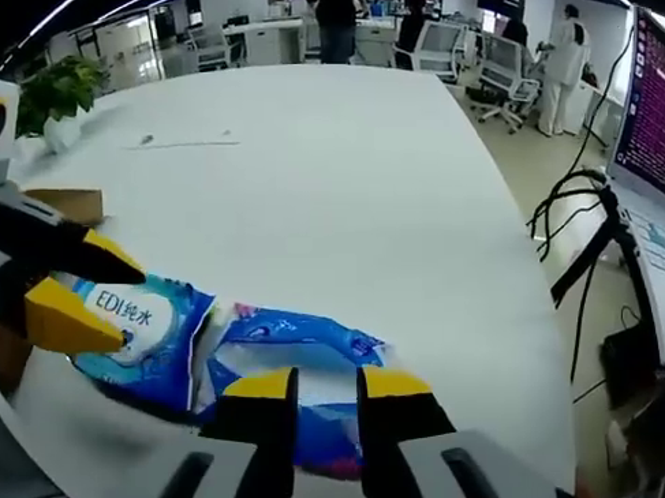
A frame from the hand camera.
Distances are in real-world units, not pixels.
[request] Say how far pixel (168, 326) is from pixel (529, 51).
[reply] About 310.3cm.
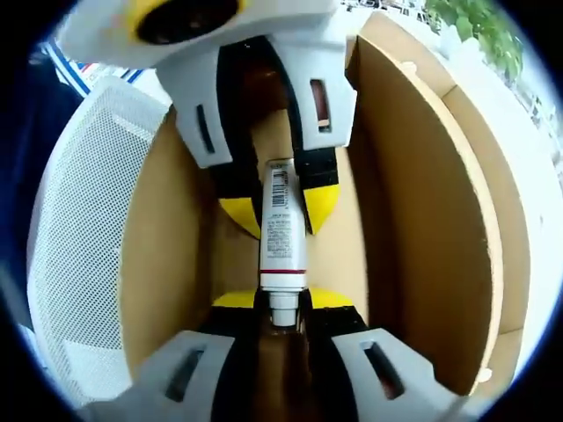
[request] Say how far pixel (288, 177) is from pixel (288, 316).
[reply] About 9.4cm.
